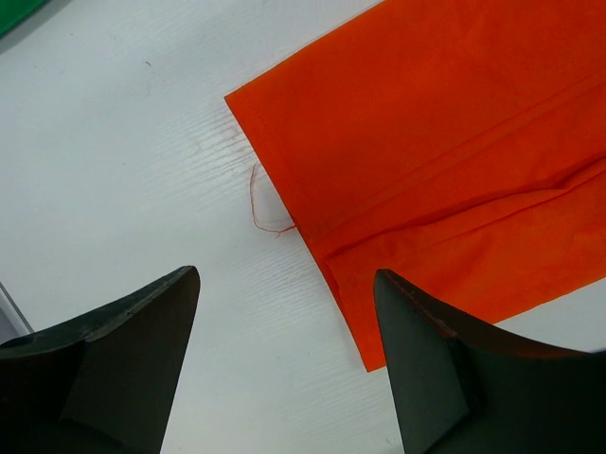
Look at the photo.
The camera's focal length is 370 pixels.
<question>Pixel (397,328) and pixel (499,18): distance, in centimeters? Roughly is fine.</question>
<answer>Roughly 24 cm in a straight line.</answer>
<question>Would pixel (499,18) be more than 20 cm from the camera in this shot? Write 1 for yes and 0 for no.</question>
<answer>1</answer>
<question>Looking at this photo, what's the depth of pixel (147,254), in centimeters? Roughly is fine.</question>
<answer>About 29 cm from the camera.</answer>
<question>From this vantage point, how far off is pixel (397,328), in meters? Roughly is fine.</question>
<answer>Roughly 0.12 m from the viewpoint.</answer>
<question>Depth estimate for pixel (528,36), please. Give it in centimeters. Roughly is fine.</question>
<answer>24 cm.</answer>
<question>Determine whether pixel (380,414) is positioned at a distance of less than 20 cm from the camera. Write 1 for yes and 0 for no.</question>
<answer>0</answer>
